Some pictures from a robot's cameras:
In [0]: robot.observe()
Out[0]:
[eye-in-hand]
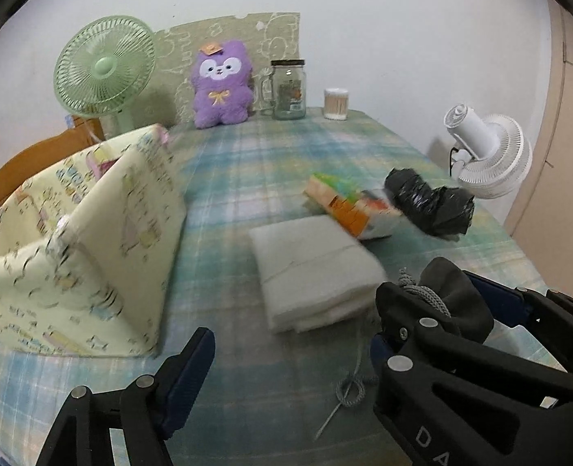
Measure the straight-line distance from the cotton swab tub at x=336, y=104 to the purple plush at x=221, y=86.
Straight line: 25.3 cm.

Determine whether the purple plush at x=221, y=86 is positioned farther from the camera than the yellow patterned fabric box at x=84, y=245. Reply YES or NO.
YES

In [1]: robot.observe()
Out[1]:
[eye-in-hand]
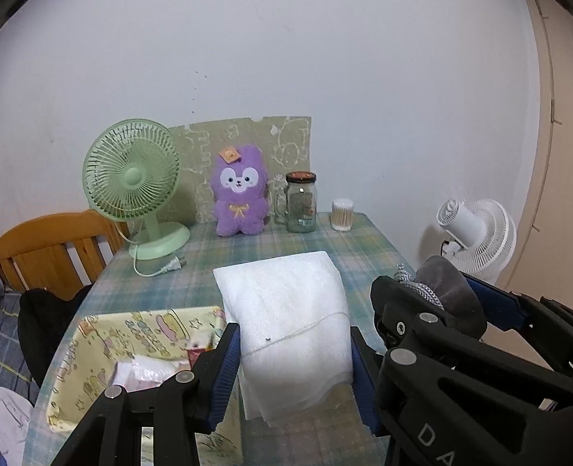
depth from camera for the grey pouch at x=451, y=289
The depth is 10.7 cm.

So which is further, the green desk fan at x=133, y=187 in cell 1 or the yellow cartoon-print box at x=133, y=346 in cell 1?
the green desk fan

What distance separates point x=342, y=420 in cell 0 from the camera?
Approximately 9.9 cm.

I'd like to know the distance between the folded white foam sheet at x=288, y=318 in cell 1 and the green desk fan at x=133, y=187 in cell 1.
The distance is about 45.2 cm.

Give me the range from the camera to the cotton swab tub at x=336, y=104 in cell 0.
Close to 50.6 cm.

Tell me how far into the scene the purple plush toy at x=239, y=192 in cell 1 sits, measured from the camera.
I'd say 58.5 cm.

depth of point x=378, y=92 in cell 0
Somewhere near 59.8 cm.

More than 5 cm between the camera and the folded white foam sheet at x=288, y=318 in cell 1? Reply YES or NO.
YES

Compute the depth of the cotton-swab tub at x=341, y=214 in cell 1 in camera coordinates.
Its depth is about 62.0 cm.

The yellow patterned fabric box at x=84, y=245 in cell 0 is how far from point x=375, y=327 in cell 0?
Estimated: 16.1 cm.

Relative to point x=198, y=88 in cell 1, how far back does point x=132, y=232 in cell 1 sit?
By about 13.1 cm.

